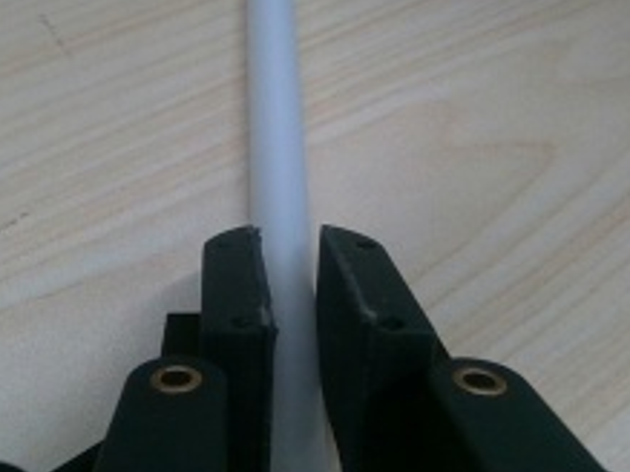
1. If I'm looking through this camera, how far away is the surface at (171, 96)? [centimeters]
Roughly 14.2 centimeters from the viewpoint.
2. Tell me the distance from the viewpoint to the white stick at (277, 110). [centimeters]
Roughly 13.6 centimeters from the viewpoint.
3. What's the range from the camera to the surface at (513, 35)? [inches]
The surface at (513, 35) sits about 6.5 inches away.
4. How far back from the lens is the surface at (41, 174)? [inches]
Approximately 5.0 inches.
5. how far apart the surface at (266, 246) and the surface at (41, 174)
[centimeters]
They're about 5.7 centimeters apart.
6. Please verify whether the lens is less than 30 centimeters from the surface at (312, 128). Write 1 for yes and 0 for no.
1
